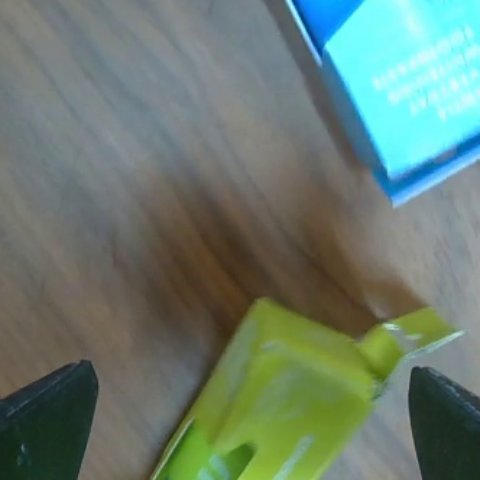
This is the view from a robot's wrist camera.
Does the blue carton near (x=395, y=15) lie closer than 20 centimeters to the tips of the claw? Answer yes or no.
yes

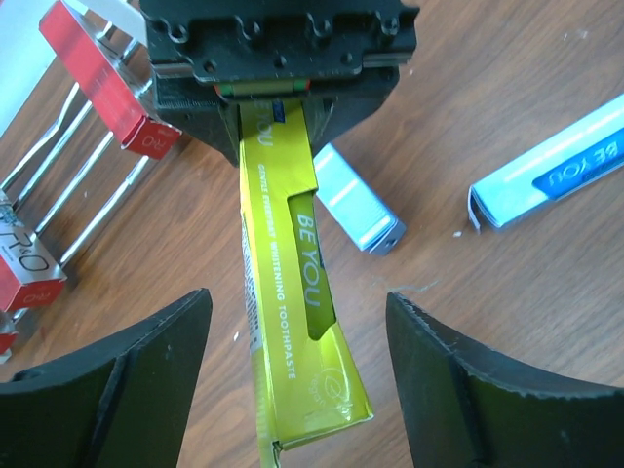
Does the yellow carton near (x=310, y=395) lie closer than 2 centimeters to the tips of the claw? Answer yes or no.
no

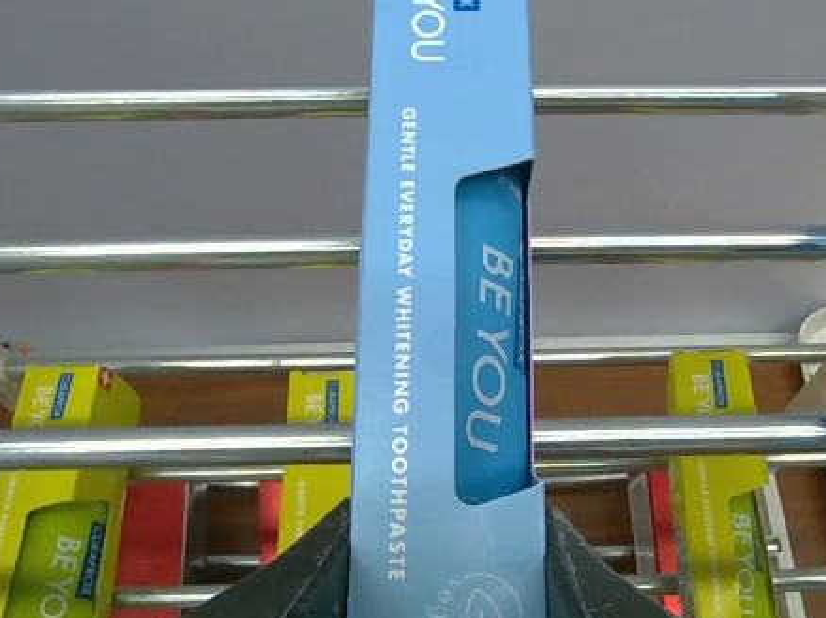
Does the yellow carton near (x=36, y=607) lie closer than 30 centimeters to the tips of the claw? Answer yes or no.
yes

